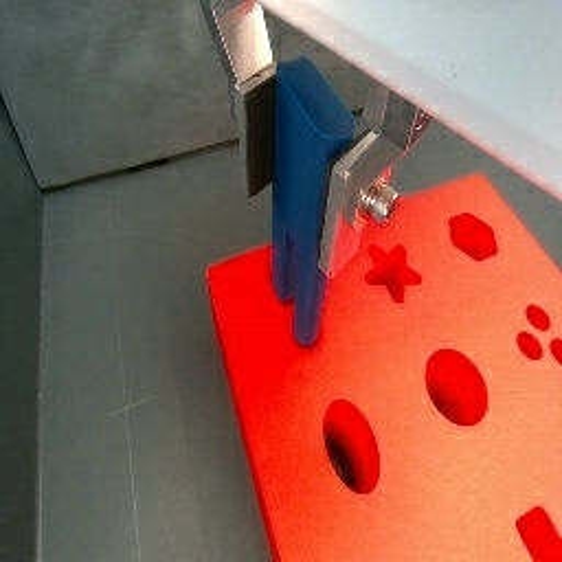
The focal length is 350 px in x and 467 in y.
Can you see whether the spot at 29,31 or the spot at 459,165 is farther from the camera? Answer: The spot at 459,165.
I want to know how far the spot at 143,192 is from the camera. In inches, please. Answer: 12.6 inches.
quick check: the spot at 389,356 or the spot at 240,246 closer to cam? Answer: The spot at 389,356.
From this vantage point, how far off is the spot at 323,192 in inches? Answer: 4.9 inches.
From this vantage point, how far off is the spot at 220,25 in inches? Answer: 4.6 inches.
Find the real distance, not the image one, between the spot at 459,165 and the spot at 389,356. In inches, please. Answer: 9.5 inches.
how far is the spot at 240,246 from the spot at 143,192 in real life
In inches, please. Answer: 4.1 inches.
